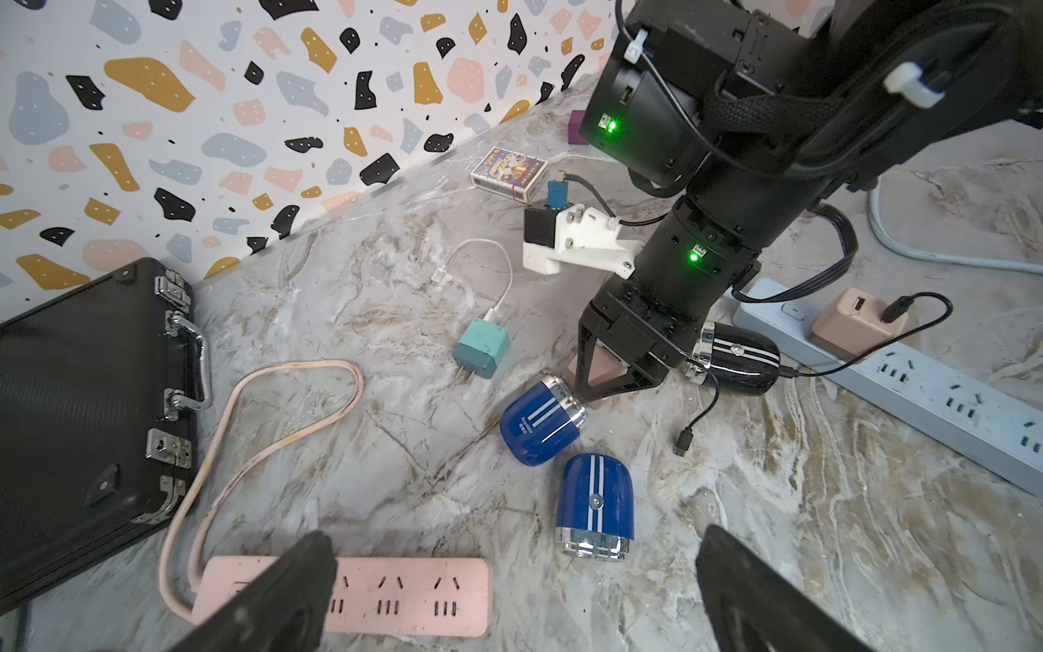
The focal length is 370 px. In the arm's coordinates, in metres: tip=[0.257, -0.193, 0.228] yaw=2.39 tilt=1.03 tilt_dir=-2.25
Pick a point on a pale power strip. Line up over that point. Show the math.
Pale power strip: at (425, 596)
Going straight down, the gripper lands at: (548, 571)
Gap right in the image ~ -0.087 m
Gap up in the image ~ -0.014 m
Image right, in the arm's axes = (cos(yaw), sin(yaw)) = (cos(2.39), sin(2.39)) = (-0.731, 0.683)
Image up, in the arm's axes = (-sin(yaw), cos(yaw)) = (-0.683, -0.731)
Move = gap right * image right + gap up * image up = -0.087 * (-0.731, 0.683) + (-0.014) * (-0.683, -0.731) = (0.073, -0.049) m
Target = tip + move = (0.257, -0.193) + (0.073, -0.049) = (0.330, -0.242) m
Distance to move = sqrt(0.073**2 + (-0.049)**2) = 0.088 m
Lined up before the move (within 0.02 m)? 0.088 >= 0.02, so no
